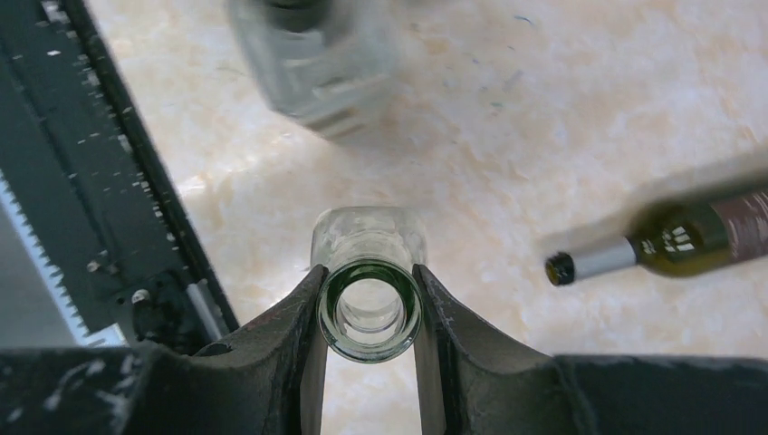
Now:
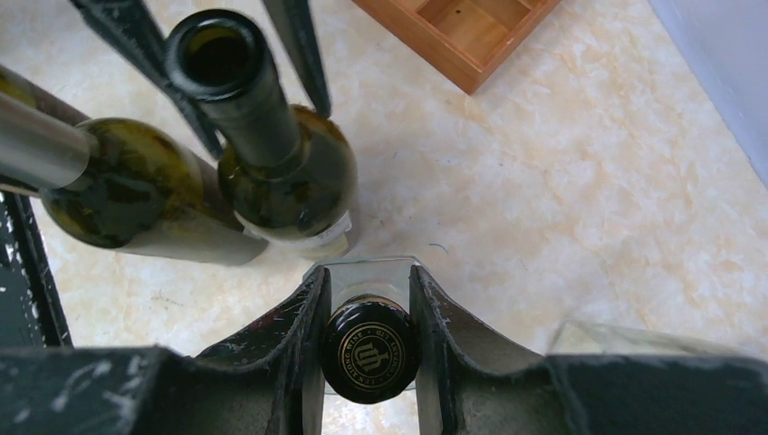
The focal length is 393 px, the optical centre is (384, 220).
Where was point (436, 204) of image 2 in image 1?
out of view
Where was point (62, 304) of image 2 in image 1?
[122, 73]
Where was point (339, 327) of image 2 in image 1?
on the gripper
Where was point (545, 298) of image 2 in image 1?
[631, 82]
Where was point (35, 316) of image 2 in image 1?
[96, 84]
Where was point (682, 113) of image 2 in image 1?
out of view
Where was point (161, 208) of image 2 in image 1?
out of view
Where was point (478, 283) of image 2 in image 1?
[564, 63]
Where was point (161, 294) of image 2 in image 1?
[227, 64]
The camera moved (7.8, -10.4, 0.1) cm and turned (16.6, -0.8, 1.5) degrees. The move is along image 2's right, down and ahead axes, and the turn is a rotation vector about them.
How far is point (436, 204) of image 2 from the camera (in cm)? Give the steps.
In image 1: out of view, so can't triangulate
Depth by eye ≈ 40.0 cm
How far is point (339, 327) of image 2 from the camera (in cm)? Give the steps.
In image 1: it moves with the camera, so can't triangulate
Depth by eye ≈ 8.8 cm
